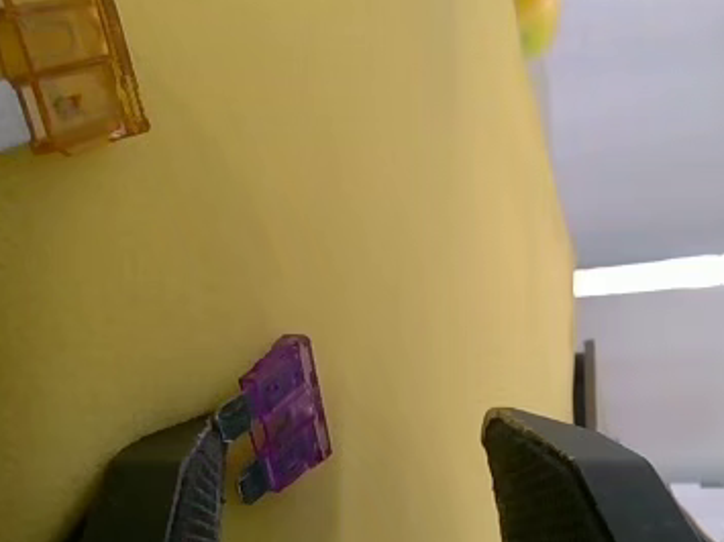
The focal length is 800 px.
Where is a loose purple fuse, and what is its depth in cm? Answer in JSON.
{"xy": [284, 420], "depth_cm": 10.1}
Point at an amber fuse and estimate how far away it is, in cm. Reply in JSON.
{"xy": [45, 35], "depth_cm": 6.7}
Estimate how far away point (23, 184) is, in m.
0.070
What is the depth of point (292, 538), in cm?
11.0
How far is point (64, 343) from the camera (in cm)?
7.3
